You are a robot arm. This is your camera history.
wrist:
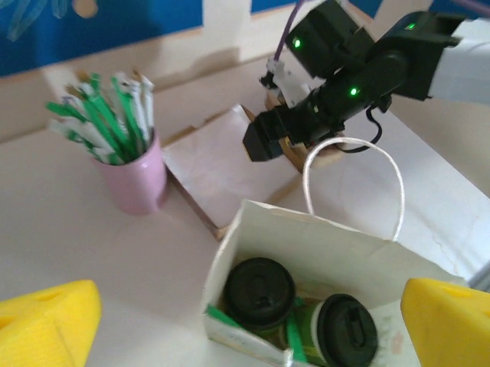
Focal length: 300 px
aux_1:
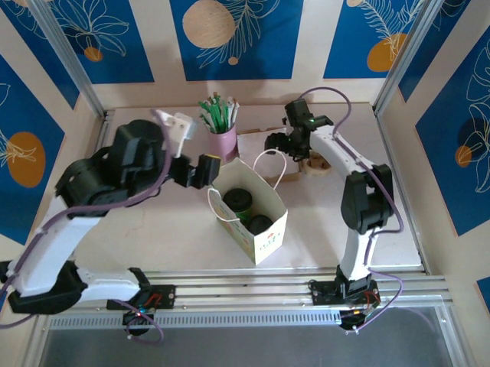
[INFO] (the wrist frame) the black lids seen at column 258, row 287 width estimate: 0.09 meters
